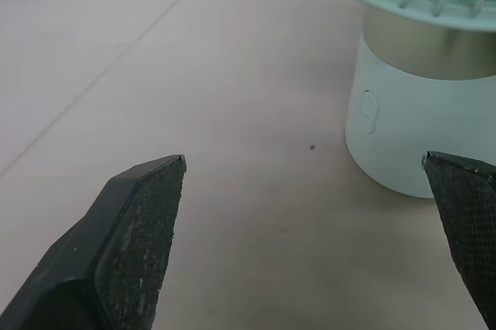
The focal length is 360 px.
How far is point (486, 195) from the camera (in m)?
0.073
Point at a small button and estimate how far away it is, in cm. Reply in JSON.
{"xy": [369, 112], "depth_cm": 14.6}
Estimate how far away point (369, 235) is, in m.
0.145
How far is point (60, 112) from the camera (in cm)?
23.3
